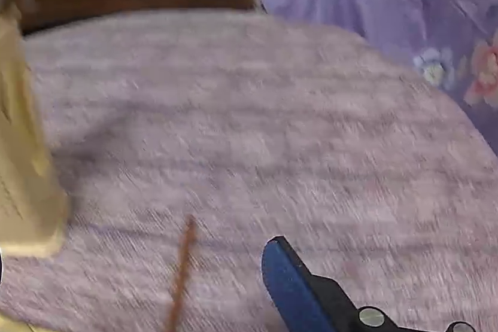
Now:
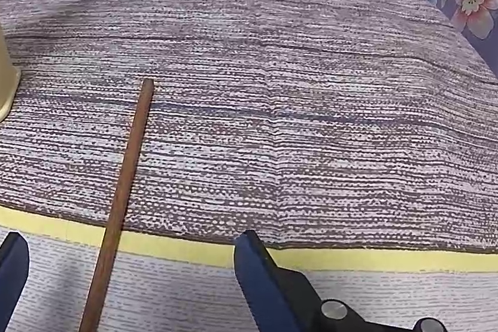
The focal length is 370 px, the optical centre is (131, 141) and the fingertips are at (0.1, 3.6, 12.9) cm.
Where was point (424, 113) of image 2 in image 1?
[434, 236]
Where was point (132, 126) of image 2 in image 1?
[178, 266]
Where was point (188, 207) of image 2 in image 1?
out of view
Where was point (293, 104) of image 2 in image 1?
[318, 239]
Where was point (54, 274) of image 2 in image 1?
out of view
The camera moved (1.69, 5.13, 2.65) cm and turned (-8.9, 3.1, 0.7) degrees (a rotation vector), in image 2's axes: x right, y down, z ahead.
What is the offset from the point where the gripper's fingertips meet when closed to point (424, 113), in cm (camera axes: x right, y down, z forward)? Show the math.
In image 1: (434, 236)
Lens distortion: too large to triangulate
Depth by eye ≈ 18.0 cm
Right of the camera ≈ 18.6 cm
Down from the camera ≈ -1.8 cm
Offset = (right, down, depth) - fingertips = (18.6, -1.8, 18.0) - (0.1, 3.6, 12.9) = (18.5, -5.4, 5.1) cm
Is that point where the fingertips would close? no
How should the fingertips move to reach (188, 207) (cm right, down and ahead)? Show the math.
In image 1: out of view, so can't triangulate
Depth by eye ≈ 16.9 cm
Right of the camera = (x - centre x) * depth / focal length = (188 - 131) * 16.9 / 370 = 2.6 cm
Down from the camera = (y - centre y) * depth / focal length = (207 - 141) * 16.9 / 370 = 3.0 cm
Offset = (right, down, depth) - fingertips = (2.6, 3.0, 16.9) - (0.1, 3.6, 12.9) = (2.5, -0.6, 4.0) cm
Is that point where the fingertips would close? no
